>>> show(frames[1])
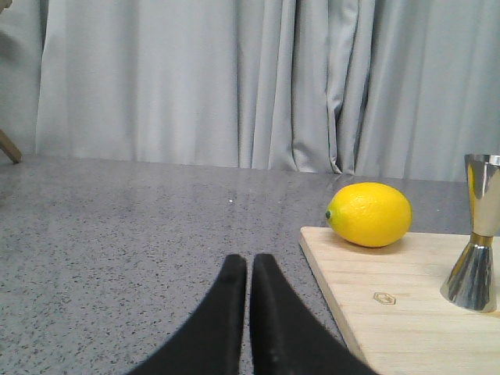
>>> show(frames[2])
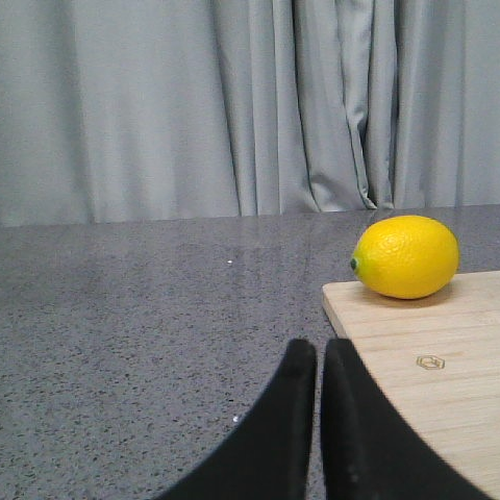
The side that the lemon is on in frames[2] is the right.
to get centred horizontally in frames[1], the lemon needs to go left.
